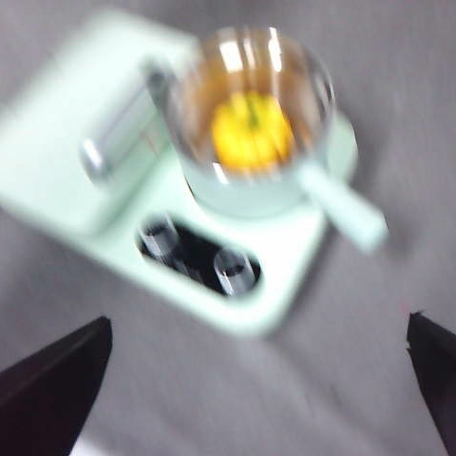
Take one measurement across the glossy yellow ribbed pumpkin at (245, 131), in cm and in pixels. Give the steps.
Physical span ≈ 7.9 cm
Opposite edges: (212, 131), (291, 131)
Span in the image = 291 − 212 = 79 px
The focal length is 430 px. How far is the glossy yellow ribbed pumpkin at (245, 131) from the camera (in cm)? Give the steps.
Distance from the camera = focal length × physical span / span in the image = 430 × 7.9 / 79 = 43.0 cm
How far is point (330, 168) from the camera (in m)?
0.458
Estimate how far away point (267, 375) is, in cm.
41.6
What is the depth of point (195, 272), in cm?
41.1
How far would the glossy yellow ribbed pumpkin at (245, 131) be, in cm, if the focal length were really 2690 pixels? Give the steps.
Distance from the camera = focal length × physical span / span in the image = 2690 × 7.9 / 79 = 269.0 cm
